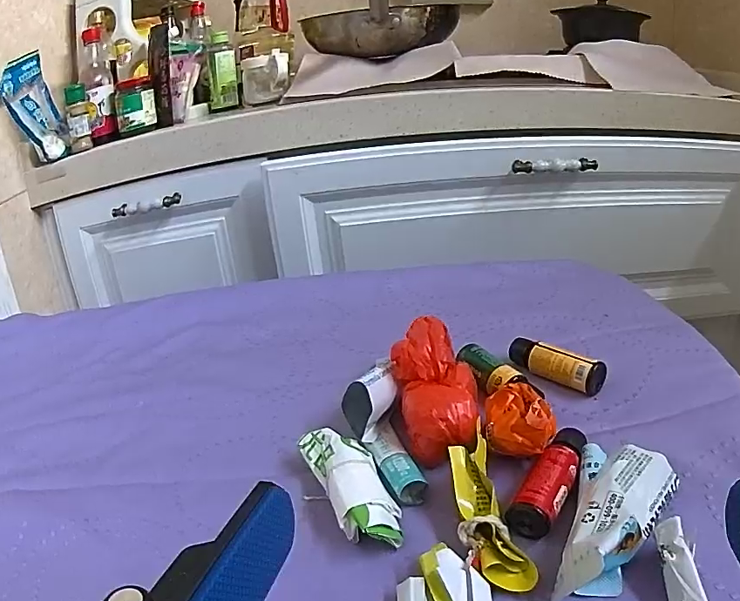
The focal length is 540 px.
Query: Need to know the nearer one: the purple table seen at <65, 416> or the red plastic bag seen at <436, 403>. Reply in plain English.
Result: For the purple table seen at <65, 416> versus the red plastic bag seen at <436, 403>, closer to the camera is the red plastic bag.
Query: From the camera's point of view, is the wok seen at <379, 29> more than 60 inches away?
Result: no
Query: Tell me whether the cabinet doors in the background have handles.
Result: Yes, the cabinet doors have handles.
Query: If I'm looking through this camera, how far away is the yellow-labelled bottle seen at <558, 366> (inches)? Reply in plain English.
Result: The distance from the camera to the yellow-labelled bottle seen at <558, 366> is 13.3 inches.
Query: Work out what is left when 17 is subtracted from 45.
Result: 28 is left.
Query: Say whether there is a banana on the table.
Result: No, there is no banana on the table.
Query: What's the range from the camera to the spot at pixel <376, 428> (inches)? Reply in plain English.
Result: From the lens, the spot at pixel <376, 428> is about 12.6 inches away.
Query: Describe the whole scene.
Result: A table with a purple cover stands in a kitchen, holding a cluster of small bottles, tied plastic bags and crumpled packaging. Behind it are pale cabinets and a counter with condiment bottles and cookware. Parts of a blue and black gripper show at the edges of the view.
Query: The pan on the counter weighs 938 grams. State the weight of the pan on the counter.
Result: The pan on the counter weighs 938 grams.
